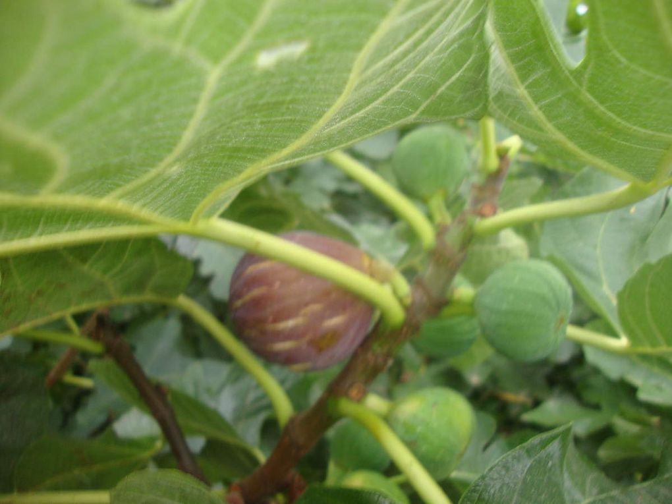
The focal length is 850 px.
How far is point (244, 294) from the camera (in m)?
0.284
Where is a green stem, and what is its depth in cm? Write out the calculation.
Pixel: (305, 263)
Edges: (198, 223), (404, 311)
Span in pixels = √((404 − 198)² + (311 − 223)²) = 224 px
Real span ≈ 6.7 cm
Depth = focal length × real span / span in pixels = 850 × 6.7 / 224 = 25.4 cm
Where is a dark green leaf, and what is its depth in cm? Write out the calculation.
Pixel: (80, 462)
Edges: (14, 472), (159, 448)
Span in pixels = √((159 − 14)² + (472 − 448)²) = 147 px
Real span ≈ 5.5 cm
Depth = focal length × real span / span in pixels = 850 × 5.5 / 147 = 31.8 cm
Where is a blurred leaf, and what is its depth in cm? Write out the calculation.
Pixel: (179, 404)
Edges: (89, 365), (253, 456)
Span in pixels = √((253 − 89)² + (456 − 365)²) = 188 px
Real span ≈ 7.2 cm
Depth = focal length × real span / span in pixels = 850 × 7.2 / 188 = 32.6 cm
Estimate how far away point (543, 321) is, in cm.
27.8
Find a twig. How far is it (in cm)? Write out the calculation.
Pixel: (148, 394)
Edges: (97, 315), (202, 479)
Span in pixels = √((202 − 97)² + (479 − 315)²) = 195 px
Real span ≈ 7.0 cm
Depth = focal length × real span / span in pixels = 850 × 7.0 / 195 = 30.5 cm
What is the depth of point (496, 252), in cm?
35.7
